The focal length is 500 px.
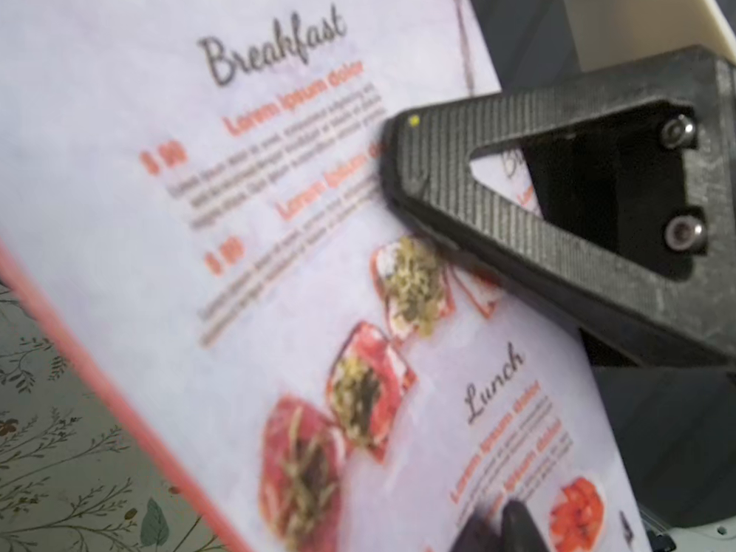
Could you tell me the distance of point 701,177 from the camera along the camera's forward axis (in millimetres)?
99

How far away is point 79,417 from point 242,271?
1.342ft

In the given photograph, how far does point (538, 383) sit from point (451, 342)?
2.4cm

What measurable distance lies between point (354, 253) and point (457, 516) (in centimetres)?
4.4

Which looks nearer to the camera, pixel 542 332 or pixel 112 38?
pixel 112 38

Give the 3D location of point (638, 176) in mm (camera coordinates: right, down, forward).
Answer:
(65, -22, 109)

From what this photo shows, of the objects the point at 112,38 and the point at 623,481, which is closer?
the point at 112,38

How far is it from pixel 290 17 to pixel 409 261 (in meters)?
0.04

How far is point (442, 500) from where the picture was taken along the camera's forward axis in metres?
0.08

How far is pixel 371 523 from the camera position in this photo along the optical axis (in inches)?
2.91

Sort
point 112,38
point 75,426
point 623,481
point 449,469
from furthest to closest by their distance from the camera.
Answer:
point 75,426
point 623,481
point 449,469
point 112,38

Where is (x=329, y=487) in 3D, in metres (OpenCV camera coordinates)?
(-0.004, 0.026, 0.070)

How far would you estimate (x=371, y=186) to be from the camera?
8.2 cm

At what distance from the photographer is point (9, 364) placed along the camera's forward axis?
0.42 m

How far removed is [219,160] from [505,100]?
0.173 feet

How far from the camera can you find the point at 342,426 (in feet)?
0.24

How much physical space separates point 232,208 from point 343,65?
0.03 m

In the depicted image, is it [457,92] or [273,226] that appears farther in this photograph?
[457,92]

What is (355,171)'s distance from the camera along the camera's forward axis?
8.0 cm

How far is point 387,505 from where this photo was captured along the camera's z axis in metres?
0.08

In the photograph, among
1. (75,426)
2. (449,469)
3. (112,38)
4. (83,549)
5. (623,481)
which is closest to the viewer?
(112,38)

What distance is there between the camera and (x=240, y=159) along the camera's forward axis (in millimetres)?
66

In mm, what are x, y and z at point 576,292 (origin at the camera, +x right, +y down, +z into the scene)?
(40, 3, 89)
